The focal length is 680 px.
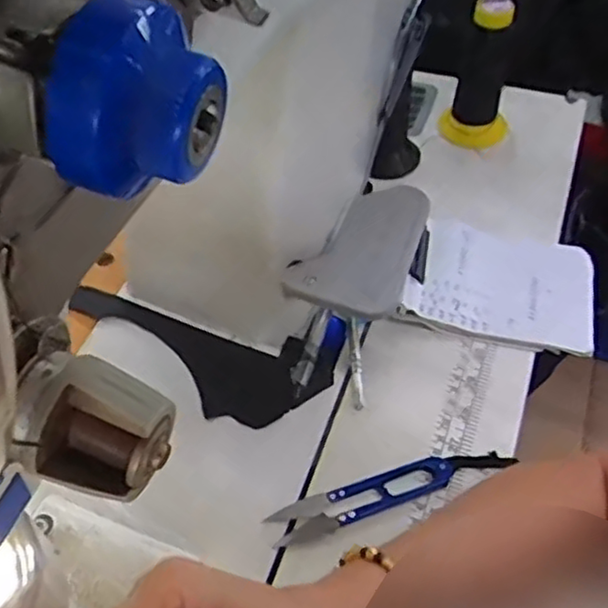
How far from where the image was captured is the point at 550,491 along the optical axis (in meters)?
0.369

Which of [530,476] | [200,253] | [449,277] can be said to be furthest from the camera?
[449,277]

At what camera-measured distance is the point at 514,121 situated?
853 millimetres

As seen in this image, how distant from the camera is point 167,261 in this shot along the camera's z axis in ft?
1.495

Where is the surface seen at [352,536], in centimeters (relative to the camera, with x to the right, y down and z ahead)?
(3.0, 14.2, 41.9)

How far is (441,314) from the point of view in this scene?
0.518m

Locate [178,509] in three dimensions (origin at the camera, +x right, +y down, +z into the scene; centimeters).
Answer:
(-7.7, 12.6, 41.8)

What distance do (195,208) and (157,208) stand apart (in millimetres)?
29

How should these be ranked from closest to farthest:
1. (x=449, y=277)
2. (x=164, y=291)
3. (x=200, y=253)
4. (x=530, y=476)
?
(x=530, y=476) → (x=200, y=253) → (x=164, y=291) → (x=449, y=277)

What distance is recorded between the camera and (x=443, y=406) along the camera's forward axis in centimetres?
47.9

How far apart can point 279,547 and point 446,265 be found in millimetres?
252

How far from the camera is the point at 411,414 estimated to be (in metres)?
0.473

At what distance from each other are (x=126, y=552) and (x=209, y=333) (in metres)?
0.167

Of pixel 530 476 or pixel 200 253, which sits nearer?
pixel 530 476

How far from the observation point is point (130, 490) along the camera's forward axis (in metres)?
0.109

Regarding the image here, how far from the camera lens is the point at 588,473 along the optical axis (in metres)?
0.383

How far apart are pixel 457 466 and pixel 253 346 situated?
16.6cm

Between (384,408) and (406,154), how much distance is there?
0.945ft

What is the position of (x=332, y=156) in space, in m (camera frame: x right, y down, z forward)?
(0.020, -0.107, 0.497)

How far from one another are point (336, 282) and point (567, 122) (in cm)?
53.5

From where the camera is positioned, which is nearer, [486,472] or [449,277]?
[486,472]

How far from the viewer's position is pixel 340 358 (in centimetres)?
49.9

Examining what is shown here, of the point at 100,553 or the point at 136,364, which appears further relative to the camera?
the point at 136,364
